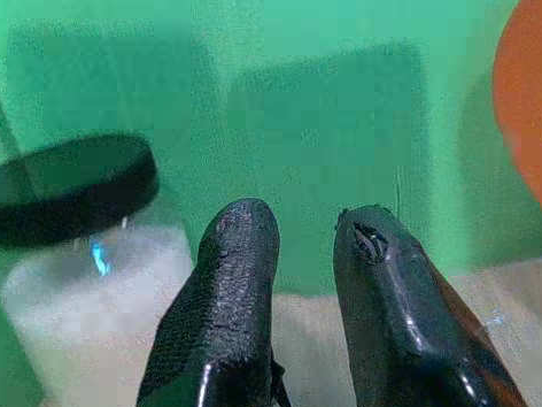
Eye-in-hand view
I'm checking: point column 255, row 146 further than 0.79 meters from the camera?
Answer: No.
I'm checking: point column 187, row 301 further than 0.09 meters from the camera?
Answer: No.
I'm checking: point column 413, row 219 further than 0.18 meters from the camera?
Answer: Yes.
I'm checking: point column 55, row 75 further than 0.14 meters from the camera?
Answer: Yes.
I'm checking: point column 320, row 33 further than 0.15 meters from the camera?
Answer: Yes.
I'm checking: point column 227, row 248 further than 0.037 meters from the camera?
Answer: Yes.
